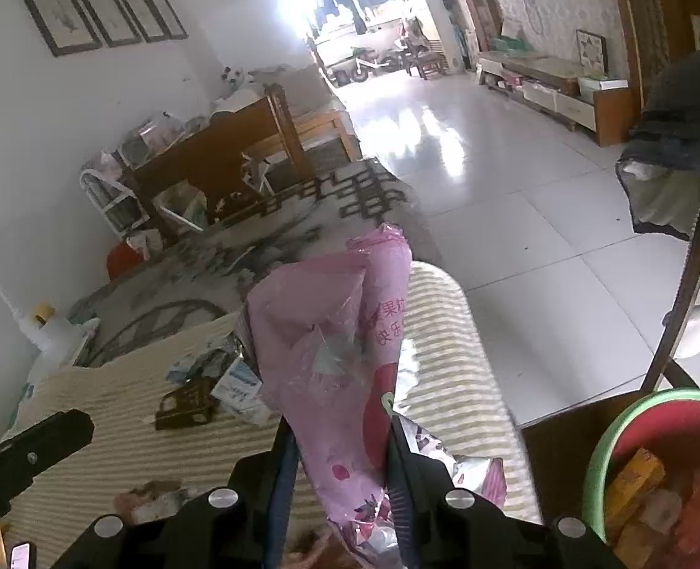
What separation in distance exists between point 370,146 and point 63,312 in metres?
2.599

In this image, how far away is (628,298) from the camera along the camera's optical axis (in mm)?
1091

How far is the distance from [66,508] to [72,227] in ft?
3.051

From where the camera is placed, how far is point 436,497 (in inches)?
2.87

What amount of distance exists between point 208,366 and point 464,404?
273 mm

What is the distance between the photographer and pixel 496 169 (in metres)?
2.030

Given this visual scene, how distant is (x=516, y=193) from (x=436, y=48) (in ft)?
11.493

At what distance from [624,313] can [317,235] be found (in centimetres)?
112.6

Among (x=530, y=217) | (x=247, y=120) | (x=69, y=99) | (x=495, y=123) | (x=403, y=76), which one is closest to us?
(x=247, y=120)

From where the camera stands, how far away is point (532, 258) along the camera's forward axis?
1.407m

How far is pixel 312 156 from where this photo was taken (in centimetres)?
206.4

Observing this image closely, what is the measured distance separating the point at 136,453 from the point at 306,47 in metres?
3.715

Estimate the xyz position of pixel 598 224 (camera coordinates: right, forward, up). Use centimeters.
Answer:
(110.1, 141.2, 30.2)

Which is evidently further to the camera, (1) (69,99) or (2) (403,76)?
(2) (403,76)

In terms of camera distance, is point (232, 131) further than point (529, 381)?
No

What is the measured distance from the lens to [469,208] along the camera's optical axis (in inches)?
71.84

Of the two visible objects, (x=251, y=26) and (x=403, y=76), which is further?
(x=403, y=76)

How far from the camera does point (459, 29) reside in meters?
3.749

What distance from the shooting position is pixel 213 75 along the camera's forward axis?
110.59 inches

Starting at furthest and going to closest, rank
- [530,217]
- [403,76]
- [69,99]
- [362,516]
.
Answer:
1. [403,76]
2. [530,217]
3. [69,99]
4. [362,516]

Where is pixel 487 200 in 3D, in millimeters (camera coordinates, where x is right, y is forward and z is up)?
(703, 1829, 447)

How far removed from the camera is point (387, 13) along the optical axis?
424.0 centimetres

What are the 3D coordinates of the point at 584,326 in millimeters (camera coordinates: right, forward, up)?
(784, 1086, -116)
